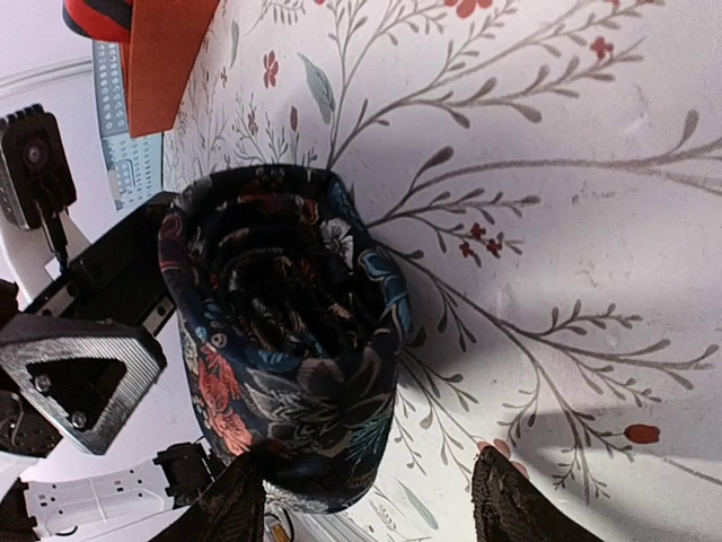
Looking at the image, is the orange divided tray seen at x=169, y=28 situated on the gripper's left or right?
Left
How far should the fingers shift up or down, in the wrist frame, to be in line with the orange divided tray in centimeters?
Up by 14.1 cm
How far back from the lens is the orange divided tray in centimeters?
18.1 cm
